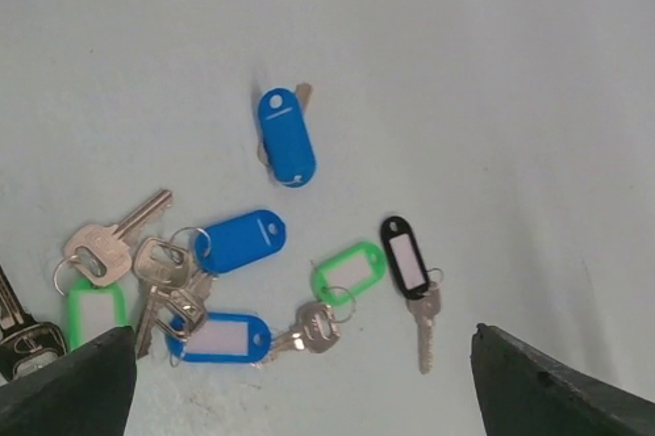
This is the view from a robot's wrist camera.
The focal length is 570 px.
### Relative to the blue tag near column 246, row 237, tell me if the green tag near column 354, row 269 is right or left in the image.
right

### Would a 2in gap between the fingers be wide enough for the green tag near column 354, row 269?
yep

### Please state how far the green tag near column 354, row 269 has to travel left/right, up/down and forward/back, in directions relative to the camera, to get to the silver key near column 103, row 243. (Unit: inches)
left by 4.2 / up by 0.4 / back by 2.7

### Fingers open to 2.1in. Is the blue tag near column 246, row 237 narrow enough for them?
yep

